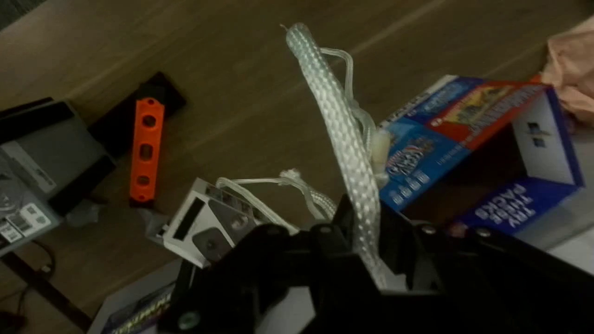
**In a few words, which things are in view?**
Cord, orange-handled item, printed cardboard box, grey devices, crumpled pinkish material

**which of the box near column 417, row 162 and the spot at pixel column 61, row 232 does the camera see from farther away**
the spot at pixel column 61, row 232

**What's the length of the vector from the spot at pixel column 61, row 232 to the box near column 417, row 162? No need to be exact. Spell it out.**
sixty-four centimetres

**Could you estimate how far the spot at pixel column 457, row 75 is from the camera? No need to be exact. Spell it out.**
sixty-two centimetres

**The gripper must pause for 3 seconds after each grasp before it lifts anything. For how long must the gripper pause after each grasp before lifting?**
The gripper must pause for 3 seconds after each grasp.

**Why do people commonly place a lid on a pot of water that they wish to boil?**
A lid traps heat and steam, so the water comes to the boil sooner.

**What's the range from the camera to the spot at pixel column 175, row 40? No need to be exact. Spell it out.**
fifty-four centimetres

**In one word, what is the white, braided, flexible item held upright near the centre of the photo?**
Rope

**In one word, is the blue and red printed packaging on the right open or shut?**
Open

